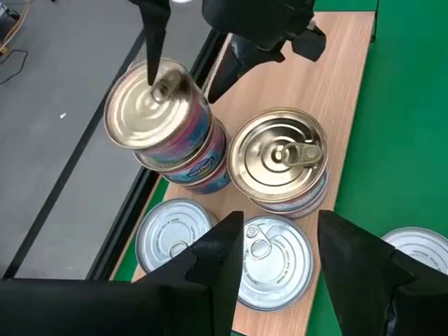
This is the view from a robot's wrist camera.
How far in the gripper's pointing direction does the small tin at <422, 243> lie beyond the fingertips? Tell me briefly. 5.7 inches from the fingertips.
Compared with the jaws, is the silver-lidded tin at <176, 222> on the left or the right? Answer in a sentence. For the silver-lidded tin at <176, 222>, it's left.
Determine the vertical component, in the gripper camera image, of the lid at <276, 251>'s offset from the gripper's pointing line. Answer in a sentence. That's 4.2 inches down, gripper frame.
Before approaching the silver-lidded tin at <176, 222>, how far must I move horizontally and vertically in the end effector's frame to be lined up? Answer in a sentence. In the end effector's frame, pointing the fingers straight at the silver-lidded tin at <176, 222> calls for a shift of 3.7 inches left and 4.1 inches down.
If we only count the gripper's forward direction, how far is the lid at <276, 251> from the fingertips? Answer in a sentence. It's 5.4 inches.
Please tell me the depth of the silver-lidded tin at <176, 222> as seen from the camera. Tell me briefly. About 12.4 inches.
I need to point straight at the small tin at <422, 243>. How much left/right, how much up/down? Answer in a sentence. The offset is 5.7 inches right and 4.1 inches down.
